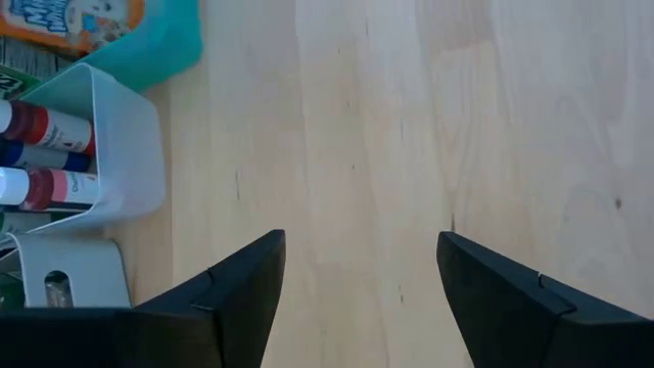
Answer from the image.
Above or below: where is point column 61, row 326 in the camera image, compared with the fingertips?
Below.

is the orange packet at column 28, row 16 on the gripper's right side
No.

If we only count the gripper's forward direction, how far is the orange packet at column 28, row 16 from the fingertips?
Approximately 237 millimetres.

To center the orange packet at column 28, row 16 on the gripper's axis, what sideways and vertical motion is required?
Left 287 millimetres, up 99 millimetres.

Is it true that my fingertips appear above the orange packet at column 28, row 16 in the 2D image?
No.

